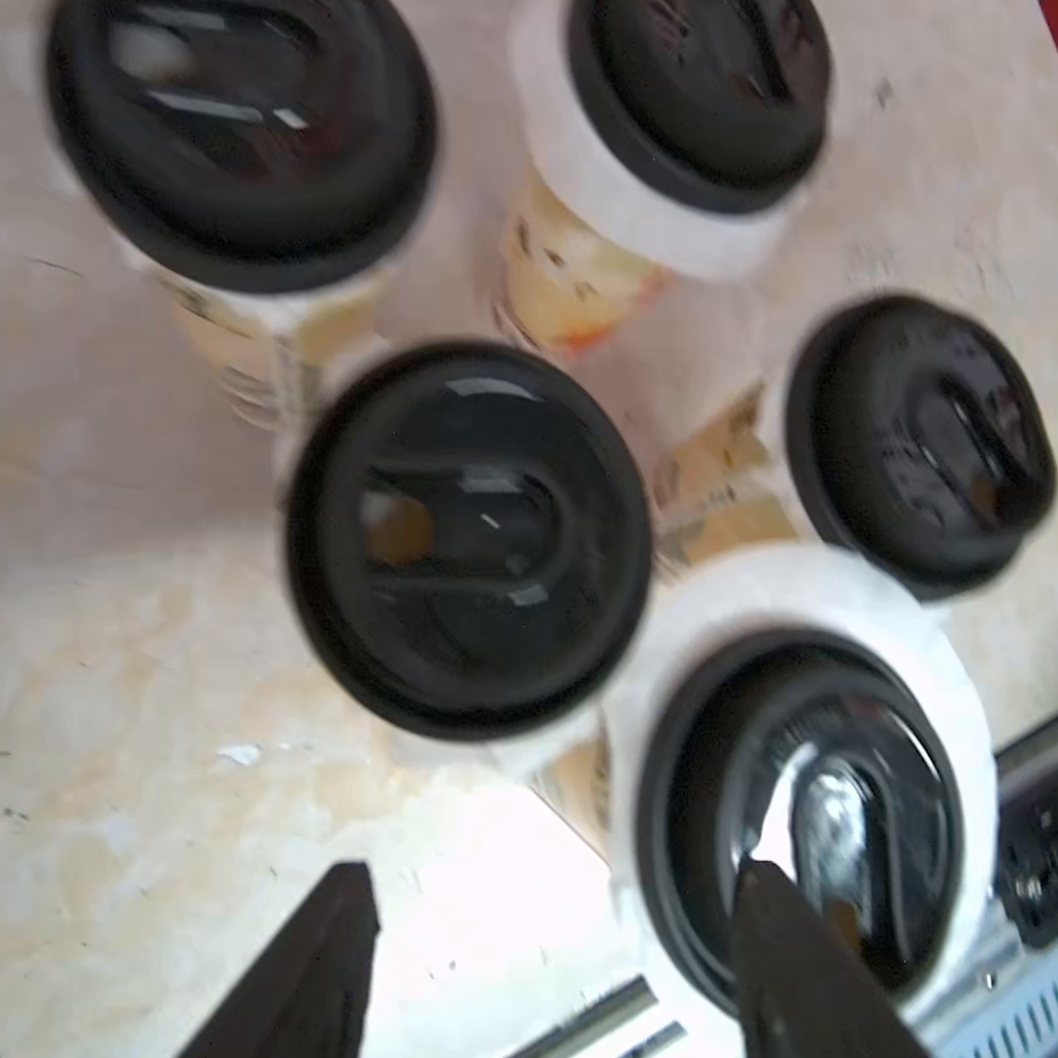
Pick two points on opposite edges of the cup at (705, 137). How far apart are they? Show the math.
True span ≈ 8.8 cm
Edge pixels: (522, 128), (821, 144)
Span in the image = √((821 − 522)² + (144 − 128)²) = 299 px
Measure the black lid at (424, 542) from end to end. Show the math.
True span ≈ 8.0 cm
Edge pixels: (288, 550), (649, 531)
Span in the image = √((649 − 288)² + (550 − 531)²) = 361 px
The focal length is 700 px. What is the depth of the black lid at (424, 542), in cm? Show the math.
Distance from the camera = focal length × true span / span in the image = 700 × 8.0 / 361 = 15.5 cm
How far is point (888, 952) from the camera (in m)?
0.161
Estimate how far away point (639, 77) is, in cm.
18.6
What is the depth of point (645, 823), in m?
0.162
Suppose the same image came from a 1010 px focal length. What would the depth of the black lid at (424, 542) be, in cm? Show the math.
Distance from the camera = focal length × true span / span in the image = 1010 × 8.0 / 361 = 22.4 cm
